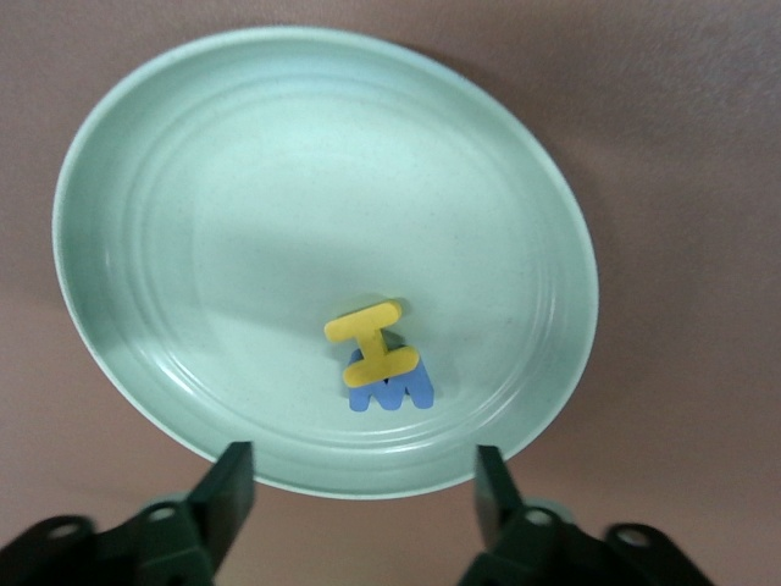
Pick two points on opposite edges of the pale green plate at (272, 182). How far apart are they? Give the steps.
Physical span: about 18.9 cm
Edge pixels: (71, 148), (580, 374)
Span in pixels = sqrt((580 - 71)^2 + (374 - 148)^2) = 557 px
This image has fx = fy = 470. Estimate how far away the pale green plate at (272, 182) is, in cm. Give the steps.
Distance = focal length * physical span / span in pixels = 470 * 18.9 / 557 = 15.9 cm
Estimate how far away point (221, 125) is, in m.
0.162
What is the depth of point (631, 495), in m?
0.247
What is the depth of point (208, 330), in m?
0.212
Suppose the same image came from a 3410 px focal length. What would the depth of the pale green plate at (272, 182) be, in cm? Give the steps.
Distance = focal length * physical span / span in pixels = 3410 * 18.9 / 557 = 115.7 cm
